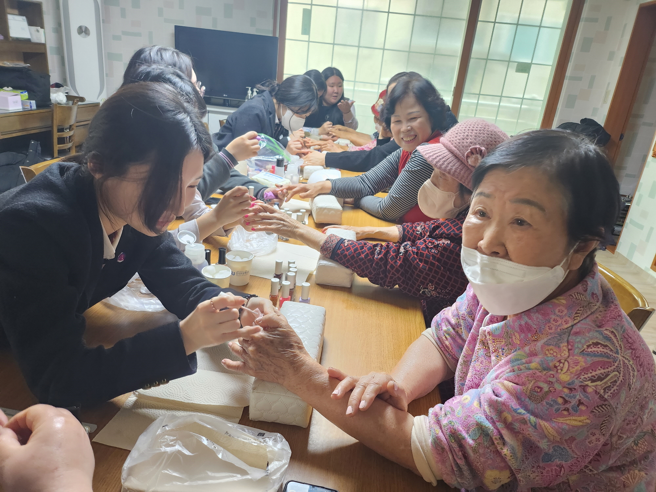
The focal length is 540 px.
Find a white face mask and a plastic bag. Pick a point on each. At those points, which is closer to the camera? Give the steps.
White face mask: at (509, 281), depth ≈ 82.1 cm
Plastic bag: at (135, 297), depth ≈ 109.4 cm
Compare the depths: 82.1 < 109.4
Closer: white face mask
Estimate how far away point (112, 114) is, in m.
0.83
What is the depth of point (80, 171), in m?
0.86
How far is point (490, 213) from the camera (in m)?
0.84
